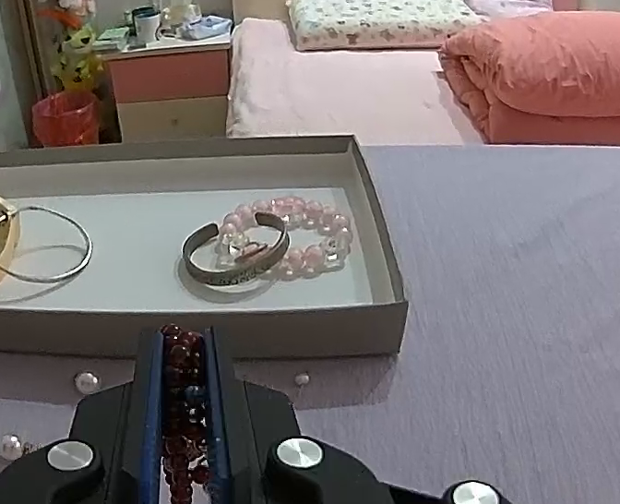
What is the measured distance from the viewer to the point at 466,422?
0.260 m

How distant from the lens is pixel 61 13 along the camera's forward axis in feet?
6.305

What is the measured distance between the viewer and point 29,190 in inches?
17.27

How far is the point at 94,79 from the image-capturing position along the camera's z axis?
206.4 cm

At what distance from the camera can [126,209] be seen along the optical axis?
41.9cm

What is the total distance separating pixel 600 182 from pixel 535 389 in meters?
0.261

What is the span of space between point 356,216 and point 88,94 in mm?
1971

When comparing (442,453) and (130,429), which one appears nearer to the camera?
(130,429)

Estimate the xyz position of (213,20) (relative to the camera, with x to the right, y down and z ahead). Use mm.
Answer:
(-347, -885, 2036)

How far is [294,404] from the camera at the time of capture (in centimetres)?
27.0

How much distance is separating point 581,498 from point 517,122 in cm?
110.1

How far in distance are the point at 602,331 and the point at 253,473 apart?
294 mm

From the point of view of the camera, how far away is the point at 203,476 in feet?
0.363

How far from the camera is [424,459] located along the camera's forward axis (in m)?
0.244

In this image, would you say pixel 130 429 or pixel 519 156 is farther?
pixel 519 156

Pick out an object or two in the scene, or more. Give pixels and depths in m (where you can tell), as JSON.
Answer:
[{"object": "dark red bead strand", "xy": [185, 461]}, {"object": "tray", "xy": [384, 239], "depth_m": 0.340}, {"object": "tablecloth", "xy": [601, 294], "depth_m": 0.335}]

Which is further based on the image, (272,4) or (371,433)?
(272,4)

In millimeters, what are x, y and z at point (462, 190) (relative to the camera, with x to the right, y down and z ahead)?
(124, -46, 445)
